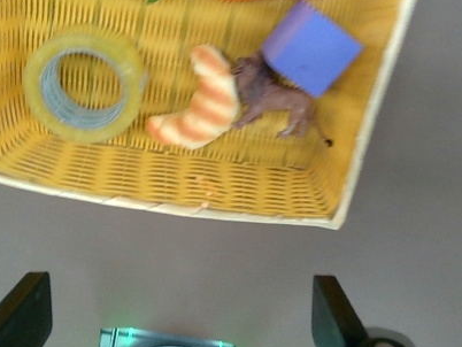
Which would you need a bigger bag to carry, the yellow basket at 252,176 or the tape at 76,122? the yellow basket
For a narrow frame that holds only half the photo, right or left, which half should go in so the tape at 76,122 is included? left
